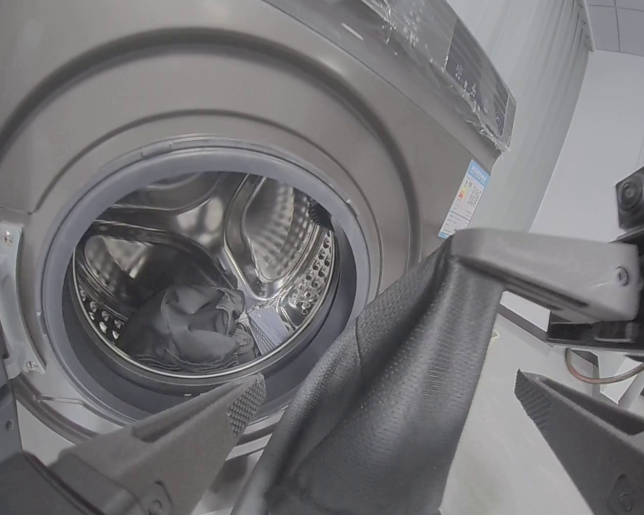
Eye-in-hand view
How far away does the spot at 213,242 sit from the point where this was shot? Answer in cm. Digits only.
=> 49.8
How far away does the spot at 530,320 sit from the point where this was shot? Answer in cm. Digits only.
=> 179.4
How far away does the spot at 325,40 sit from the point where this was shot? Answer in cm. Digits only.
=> 15.8
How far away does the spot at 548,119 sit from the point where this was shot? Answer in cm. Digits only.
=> 131.1
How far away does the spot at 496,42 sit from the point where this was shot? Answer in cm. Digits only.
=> 80.3
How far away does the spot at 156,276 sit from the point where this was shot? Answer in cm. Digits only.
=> 48.3
